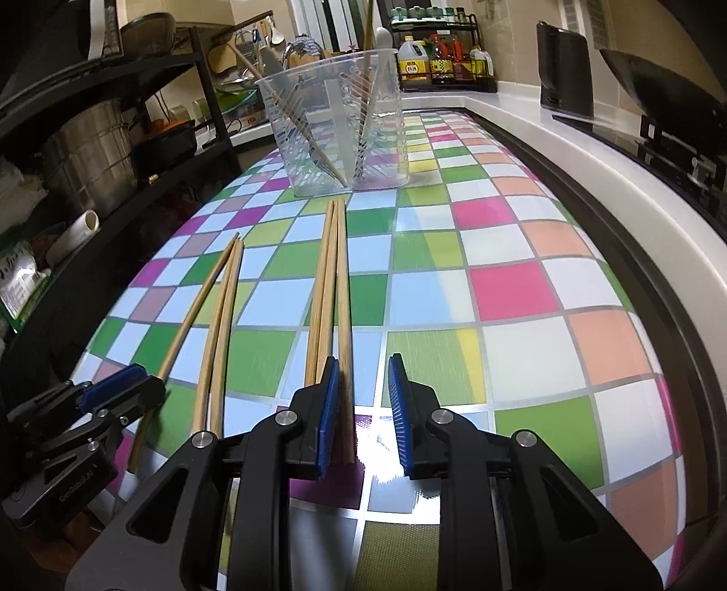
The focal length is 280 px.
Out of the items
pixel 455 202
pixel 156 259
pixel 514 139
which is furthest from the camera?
pixel 514 139

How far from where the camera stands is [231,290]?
7.79 inches

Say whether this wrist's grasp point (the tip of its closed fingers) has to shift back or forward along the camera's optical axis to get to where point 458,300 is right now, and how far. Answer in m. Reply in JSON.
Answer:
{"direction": "forward", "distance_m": 0.024}

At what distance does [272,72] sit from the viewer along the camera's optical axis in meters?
0.207

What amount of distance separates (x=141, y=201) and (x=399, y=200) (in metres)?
0.641

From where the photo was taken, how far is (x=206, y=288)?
0.209 m

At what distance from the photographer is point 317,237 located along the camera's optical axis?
0.763ft

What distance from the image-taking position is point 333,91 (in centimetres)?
22.1

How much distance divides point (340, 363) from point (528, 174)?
288 millimetres

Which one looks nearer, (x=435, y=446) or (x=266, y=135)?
(x=435, y=446)

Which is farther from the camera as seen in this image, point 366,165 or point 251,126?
point 251,126

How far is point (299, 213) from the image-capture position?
0.277 meters

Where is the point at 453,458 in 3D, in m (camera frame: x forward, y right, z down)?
(0.061, 0.023, 0.041)

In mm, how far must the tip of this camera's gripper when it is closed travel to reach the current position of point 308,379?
28

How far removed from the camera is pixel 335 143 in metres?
0.266

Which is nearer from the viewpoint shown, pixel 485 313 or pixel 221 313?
pixel 485 313

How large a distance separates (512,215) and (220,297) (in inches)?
9.51

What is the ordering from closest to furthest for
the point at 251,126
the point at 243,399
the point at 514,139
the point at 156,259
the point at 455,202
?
the point at 243,399 → the point at 455,202 → the point at 156,259 → the point at 514,139 → the point at 251,126

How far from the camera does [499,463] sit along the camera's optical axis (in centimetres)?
6.3

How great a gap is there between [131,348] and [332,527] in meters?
0.214

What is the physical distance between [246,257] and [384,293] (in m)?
0.140

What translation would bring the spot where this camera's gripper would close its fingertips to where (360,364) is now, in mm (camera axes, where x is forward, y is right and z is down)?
(8, -2, -3)

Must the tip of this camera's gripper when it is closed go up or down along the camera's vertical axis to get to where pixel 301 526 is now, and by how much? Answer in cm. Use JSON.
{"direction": "down", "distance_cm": 5.6}

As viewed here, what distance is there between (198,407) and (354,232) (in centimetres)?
17.5

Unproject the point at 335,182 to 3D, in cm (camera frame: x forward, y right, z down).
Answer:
(29.8, -3.1, -13.1)

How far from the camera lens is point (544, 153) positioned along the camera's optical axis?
271 millimetres

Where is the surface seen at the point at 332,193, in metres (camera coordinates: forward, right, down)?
(0.301, -0.034, -0.119)
